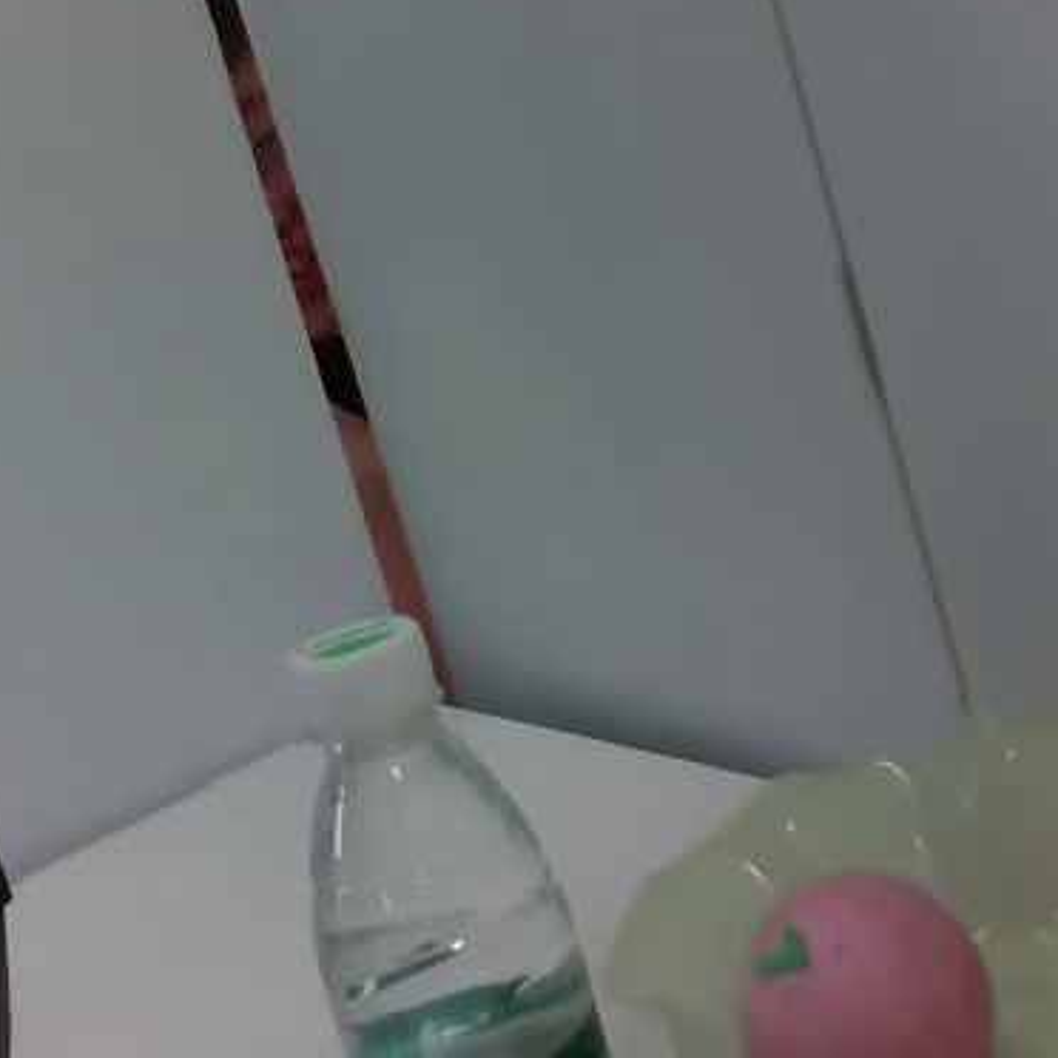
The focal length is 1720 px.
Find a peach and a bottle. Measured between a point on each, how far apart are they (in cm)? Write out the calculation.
Peach: pixel (863, 965), depth ≈ 43.5 cm
Bottle: pixel (428, 888), depth ≈ 39.2 cm
Offset in the image plane ≈ 11.6 cm
Depth offset = 43.5 − 39.2 = 4.3 cm
Total distance = √(offset in the image plane² + depth offset²) = √(11.6² + 4.3²) = 12.4 cm
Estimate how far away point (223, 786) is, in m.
0.878
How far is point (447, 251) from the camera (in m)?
0.774
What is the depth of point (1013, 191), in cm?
50.3
